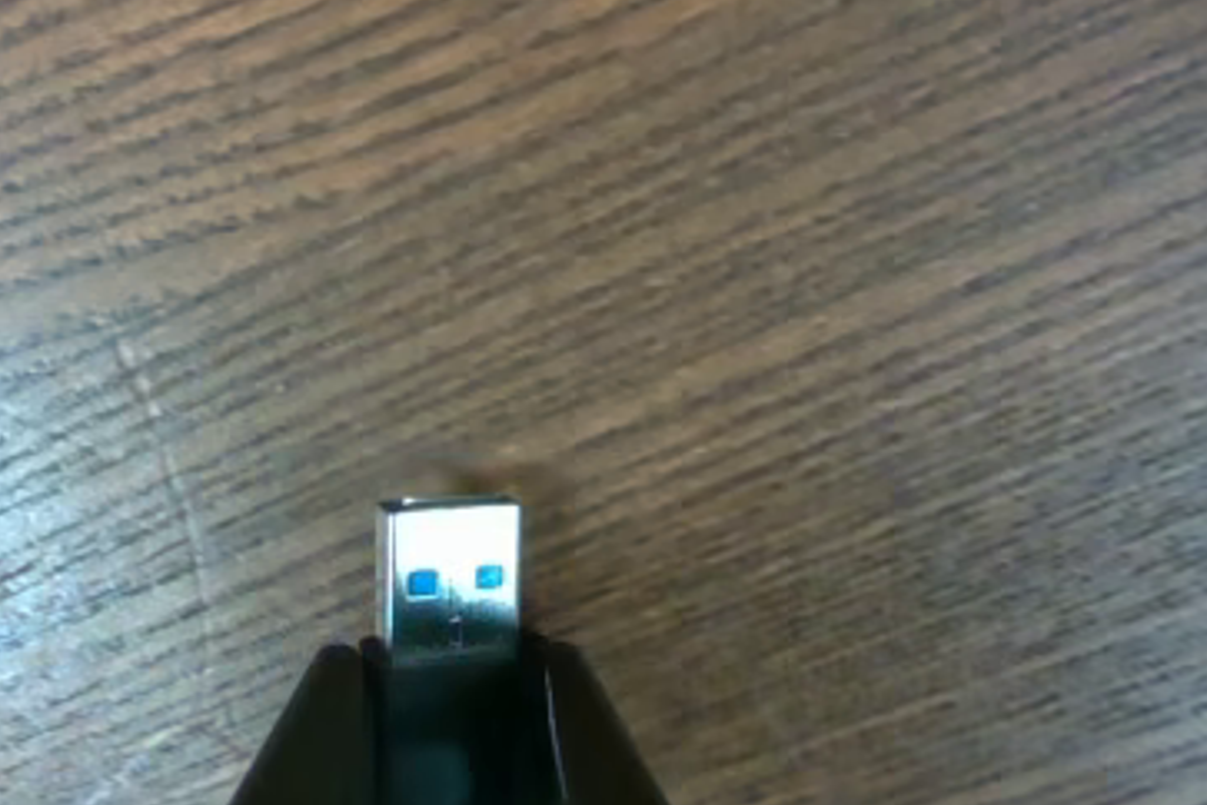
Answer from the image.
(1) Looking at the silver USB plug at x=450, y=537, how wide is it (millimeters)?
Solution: 12
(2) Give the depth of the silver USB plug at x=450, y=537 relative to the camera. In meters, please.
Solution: 0.09
